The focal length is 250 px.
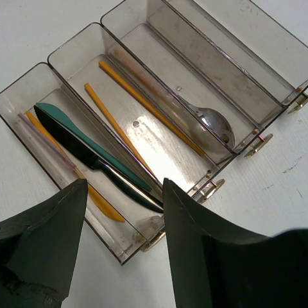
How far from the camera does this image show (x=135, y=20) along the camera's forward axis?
34.9 centimetres

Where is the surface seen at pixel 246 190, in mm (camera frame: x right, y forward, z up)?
(115, 321, -46)

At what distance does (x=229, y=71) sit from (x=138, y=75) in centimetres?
11.0

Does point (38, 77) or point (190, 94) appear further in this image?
point (190, 94)

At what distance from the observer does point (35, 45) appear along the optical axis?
0.35 m

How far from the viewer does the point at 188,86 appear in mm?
348

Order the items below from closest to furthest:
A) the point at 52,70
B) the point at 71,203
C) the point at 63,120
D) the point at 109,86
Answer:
the point at 71,203 → the point at 52,70 → the point at 63,120 → the point at 109,86

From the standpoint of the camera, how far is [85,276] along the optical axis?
0.28 meters

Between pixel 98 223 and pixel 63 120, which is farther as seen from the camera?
pixel 63 120

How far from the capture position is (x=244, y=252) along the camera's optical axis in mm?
45

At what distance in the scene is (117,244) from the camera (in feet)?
0.96

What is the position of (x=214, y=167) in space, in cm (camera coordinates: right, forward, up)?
(7.5, 32.3, -1.7)

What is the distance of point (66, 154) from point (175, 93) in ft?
0.50

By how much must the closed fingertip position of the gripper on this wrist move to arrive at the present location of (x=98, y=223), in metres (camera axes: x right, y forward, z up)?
(-0.049, 0.150, -0.065)

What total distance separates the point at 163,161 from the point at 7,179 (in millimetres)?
199

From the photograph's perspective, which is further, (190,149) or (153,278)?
(190,149)

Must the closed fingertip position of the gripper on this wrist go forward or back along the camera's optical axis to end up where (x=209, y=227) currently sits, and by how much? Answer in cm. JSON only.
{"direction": "back", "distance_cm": 6.8}

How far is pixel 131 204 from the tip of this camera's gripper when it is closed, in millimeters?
163

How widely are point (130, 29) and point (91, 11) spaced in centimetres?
7.0

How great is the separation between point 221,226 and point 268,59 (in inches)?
13.47

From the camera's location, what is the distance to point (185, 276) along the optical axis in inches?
3.36

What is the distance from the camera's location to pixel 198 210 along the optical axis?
3.82 inches

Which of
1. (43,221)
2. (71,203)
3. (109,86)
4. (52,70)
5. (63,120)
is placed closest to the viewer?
(43,221)

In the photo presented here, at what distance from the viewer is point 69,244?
0.11 meters

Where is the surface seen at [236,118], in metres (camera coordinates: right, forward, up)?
(0.108, 0.341, 0.047)

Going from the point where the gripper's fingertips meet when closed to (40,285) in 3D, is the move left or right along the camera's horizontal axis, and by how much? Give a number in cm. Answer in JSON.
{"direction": "left", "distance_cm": 1.8}

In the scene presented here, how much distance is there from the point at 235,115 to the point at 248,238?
0.29 meters
